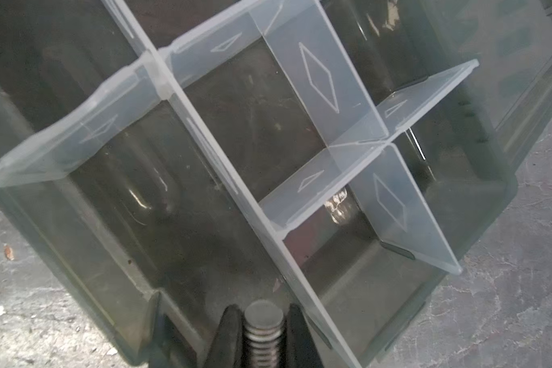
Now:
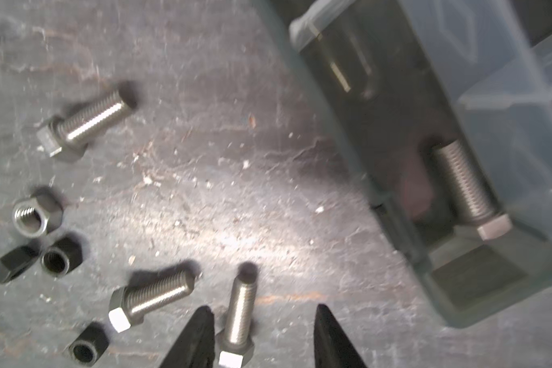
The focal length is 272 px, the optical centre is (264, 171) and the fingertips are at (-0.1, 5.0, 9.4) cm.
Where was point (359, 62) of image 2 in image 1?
[154, 179]
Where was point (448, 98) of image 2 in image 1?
[242, 212]
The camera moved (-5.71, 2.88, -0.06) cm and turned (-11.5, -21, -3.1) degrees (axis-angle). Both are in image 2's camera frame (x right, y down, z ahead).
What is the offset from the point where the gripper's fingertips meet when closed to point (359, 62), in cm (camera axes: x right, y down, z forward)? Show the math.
Same point in image 1: (154, 179)
Lens distortion: small
Corrected for the turn = (154, 179) rotated by (11.5, 21, 3.1) degrees = (260, 122)
Shift in x = 260 − 359 = -99 px
Pixels from centre = 260 − 264 = -4 px
Depth = (focal length × move right − pixels from centre × move ahead) ÷ shift = (272 × (-5.71) − (-4) × (-0.06)) ÷ (-99) = (-1553.12 − 0.24) ÷ (-99) = -1553.36 ÷ (-99) = 15.7 cm
Right of the camera ≈ 5.5 cm
Down from the camera ≈ -5.9 cm
Offset = (right, down, depth) − fingertips = (5.5, -5.9, 15.7) − (-0.1, 5.0, 9.4) = (5.6, -10.9, 6.3) cm
Between the fingers? no
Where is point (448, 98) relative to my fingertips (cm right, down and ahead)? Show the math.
Same point in image 1: (242, 212)
Lens distortion: small
Corrected for the turn = (242, 212) rotated by (11.5, 21, 3.1) degrees = (343, 159)
Shift in x = 343 − 448 = -105 px
Pixels from centre = 343 − 264 = 79 px
Depth = (focal length × move right − pixels from centre × move ahead) ÷ shift = (272 × (-5.71) − 79 × (-0.06)) ÷ (-105) = (-1553.12 − (-4.74)) ÷ (-105) = -1548.38 ÷ (-105) = 14.7 cm
Right of the camera ≈ 10.0 cm
Down from the camera ≈ -3.7 cm
Offset = (right, down, depth) − fingertips = (10.0, -3.7, 14.7) − (-0.1, 5.0, 9.4) = (10.1, -8.7, 5.3) cm
Between the fingers? no
